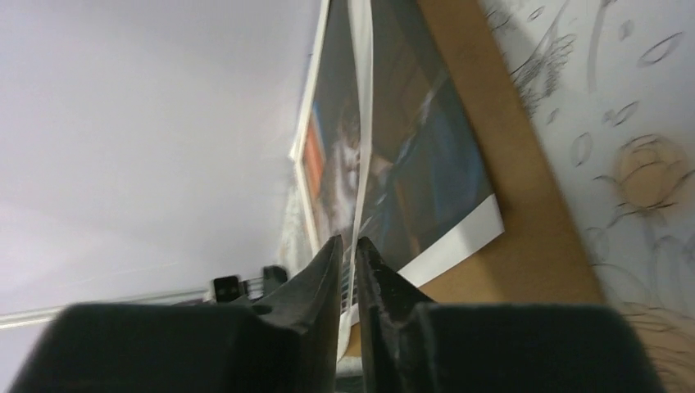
**Question:** Depth check: which is nearer the camera, the spot at column 27, row 237 or the spot at column 434, row 109?
**Answer:** It's the spot at column 434, row 109.

**Question:** Depth check: which is nearer the camera, the spot at column 470, row 296 or the spot at column 535, row 142?
**Answer:** It's the spot at column 535, row 142.

**Question:** Depth check: which is nearer the camera, the spot at column 438, row 113 or the spot at column 513, row 299?
**Answer:** It's the spot at column 513, row 299.

